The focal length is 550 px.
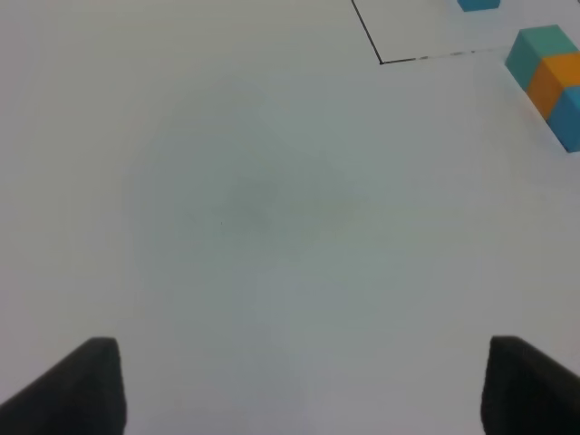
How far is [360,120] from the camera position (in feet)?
1.625

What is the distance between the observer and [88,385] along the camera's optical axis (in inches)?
3.78

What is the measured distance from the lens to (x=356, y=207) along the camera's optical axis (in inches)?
17.21

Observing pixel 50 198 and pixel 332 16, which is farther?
pixel 332 16

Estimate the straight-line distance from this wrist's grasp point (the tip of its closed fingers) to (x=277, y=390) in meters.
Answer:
0.237

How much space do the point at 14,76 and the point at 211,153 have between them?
7.86 inches

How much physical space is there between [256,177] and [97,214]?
0.413 ft

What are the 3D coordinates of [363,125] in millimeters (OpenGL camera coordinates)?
(62, 85, -492)

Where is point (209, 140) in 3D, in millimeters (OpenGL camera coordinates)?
(-73, 68, -468)

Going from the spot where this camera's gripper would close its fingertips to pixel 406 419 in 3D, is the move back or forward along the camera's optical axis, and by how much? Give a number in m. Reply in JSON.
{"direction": "forward", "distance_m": 0.219}

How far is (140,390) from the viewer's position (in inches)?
3.98

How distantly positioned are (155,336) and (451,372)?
27.8cm

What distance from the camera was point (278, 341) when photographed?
367mm

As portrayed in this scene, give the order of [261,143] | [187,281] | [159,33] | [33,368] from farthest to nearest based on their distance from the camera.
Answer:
1. [159,33]
2. [261,143]
3. [187,281]
4. [33,368]

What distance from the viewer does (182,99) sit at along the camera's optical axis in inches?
19.50

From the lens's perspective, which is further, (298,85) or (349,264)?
(298,85)

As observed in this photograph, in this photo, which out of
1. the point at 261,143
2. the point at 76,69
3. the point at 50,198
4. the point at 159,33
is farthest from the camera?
the point at 159,33

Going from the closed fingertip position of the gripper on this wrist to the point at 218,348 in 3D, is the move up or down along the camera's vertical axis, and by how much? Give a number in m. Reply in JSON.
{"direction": "down", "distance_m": 0.053}

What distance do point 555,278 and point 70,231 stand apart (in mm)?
360

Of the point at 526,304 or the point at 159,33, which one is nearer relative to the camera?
the point at 526,304

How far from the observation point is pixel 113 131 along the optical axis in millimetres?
467

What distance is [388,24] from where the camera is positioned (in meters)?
0.580

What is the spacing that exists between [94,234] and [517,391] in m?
0.359

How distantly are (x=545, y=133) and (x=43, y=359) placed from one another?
1.460 feet

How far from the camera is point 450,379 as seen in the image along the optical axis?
0.384ft

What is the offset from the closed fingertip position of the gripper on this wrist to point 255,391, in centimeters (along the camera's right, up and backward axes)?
(-2.8, -7.7, -22.3)

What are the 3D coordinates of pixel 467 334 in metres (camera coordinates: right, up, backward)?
(0.118, -0.078, -0.378)
